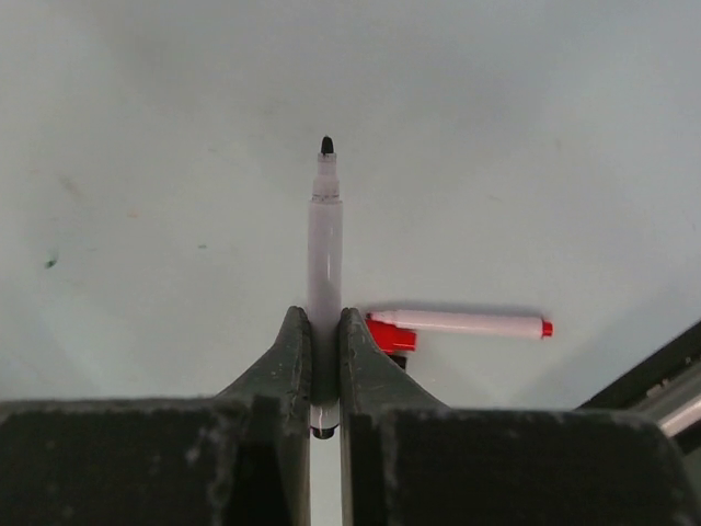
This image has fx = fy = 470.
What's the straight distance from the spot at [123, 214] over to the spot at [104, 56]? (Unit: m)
0.082 m.
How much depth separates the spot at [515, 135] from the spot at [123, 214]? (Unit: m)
0.041 m.
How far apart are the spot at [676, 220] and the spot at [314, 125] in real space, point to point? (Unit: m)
0.165 m.
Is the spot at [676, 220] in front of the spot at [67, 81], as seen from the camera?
Yep.
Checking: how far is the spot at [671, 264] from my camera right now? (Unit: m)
0.211 m.
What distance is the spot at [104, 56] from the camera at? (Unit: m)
0.236 m.
